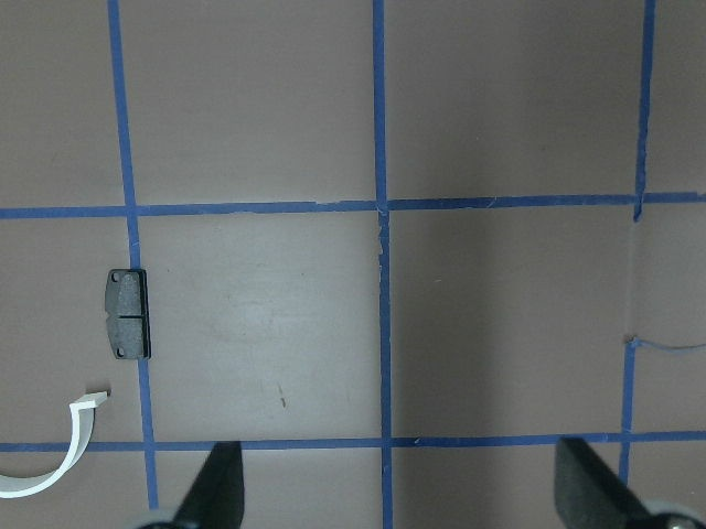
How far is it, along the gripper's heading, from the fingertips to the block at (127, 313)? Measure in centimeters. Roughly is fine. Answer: Around 33cm
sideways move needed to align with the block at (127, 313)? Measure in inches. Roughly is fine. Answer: Left by 9in
